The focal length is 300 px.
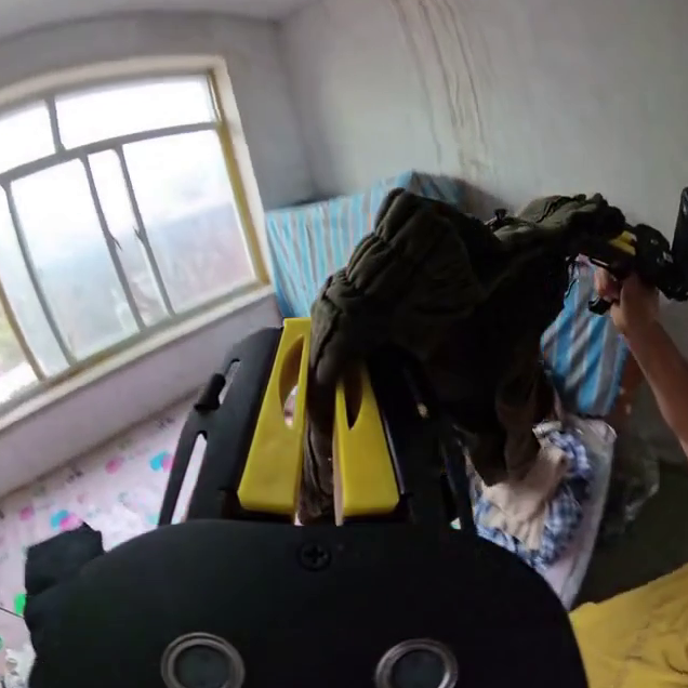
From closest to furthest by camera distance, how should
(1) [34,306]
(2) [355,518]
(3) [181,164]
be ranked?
1. (2) [355,518]
2. (1) [34,306]
3. (3) [181,164]

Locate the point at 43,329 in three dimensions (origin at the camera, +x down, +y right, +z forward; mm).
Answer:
(-67, -1941, 1351)

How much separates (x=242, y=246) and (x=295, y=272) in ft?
2.08

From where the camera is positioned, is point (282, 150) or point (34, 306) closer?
point (34, 306)

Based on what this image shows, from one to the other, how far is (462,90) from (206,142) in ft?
5.98

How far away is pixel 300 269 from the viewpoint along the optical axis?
1.99m

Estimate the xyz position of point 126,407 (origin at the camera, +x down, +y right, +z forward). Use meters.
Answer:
(0.455, -1.470, 1.704)

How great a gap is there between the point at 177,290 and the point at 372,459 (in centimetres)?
233.9

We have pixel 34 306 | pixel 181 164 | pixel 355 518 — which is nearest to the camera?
pixel 355 518

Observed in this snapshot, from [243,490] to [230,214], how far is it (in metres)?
2.50

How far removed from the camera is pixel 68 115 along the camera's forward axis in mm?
1049

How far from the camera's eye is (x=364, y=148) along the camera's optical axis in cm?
192.4

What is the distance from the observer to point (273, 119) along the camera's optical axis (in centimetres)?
195.1

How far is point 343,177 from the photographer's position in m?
2.17

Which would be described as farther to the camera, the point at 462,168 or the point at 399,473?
the point at 462,168

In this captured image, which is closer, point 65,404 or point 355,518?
point 355,518

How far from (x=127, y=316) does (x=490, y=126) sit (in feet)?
8.62

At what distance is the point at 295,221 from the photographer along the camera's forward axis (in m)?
1.81

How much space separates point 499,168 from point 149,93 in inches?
93.28

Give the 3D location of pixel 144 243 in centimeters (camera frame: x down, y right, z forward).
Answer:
(-69.0, -137.2, 173.3)

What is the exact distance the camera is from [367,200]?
4.633 feet

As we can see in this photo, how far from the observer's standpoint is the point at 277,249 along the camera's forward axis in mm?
2079

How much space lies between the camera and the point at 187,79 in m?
1.53
